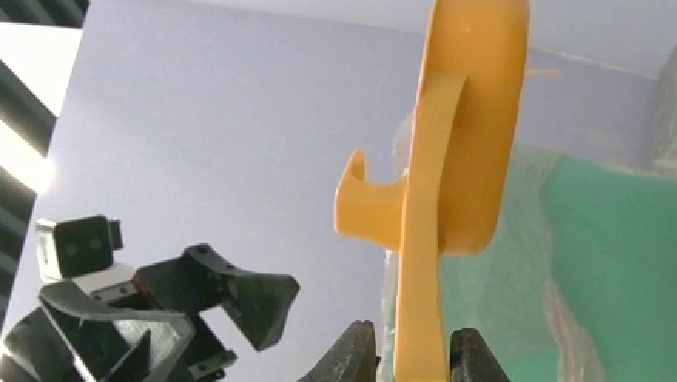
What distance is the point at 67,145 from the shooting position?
1057mm

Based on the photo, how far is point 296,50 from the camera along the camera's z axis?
103.8 centimetres

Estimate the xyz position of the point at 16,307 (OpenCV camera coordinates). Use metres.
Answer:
(-0.460, 0.172, 1.038)

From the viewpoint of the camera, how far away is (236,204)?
981mm

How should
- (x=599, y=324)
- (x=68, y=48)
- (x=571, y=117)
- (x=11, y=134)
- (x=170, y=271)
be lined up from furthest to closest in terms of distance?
(x=11, y=134) → (x=68, y=48) → (x=571, y=117) → (x=170, y=271) → (x=599, y=324)

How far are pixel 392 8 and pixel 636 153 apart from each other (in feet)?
1.321

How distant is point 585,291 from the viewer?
33.5cm

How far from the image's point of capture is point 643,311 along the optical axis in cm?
33.0

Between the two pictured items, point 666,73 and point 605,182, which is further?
point 666,73

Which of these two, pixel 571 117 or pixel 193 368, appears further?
pixel 571 117

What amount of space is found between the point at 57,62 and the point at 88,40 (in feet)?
0.769

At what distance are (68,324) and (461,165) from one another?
336mm

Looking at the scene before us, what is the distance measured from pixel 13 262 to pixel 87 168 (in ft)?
6.510

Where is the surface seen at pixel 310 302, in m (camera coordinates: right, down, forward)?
(-0.035, 0.152, 0.918)

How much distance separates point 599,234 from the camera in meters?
0.336

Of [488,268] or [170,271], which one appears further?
[170,271]

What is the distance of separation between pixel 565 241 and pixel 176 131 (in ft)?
2.570

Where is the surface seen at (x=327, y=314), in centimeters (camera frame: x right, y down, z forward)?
(-1.3, 16.8, 90.7)

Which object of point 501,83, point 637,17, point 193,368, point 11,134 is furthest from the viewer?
point 11,134

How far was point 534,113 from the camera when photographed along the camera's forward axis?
958 mm

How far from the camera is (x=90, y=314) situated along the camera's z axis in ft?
1.428

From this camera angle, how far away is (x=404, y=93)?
0.992m

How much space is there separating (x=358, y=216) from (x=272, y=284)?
0.300m
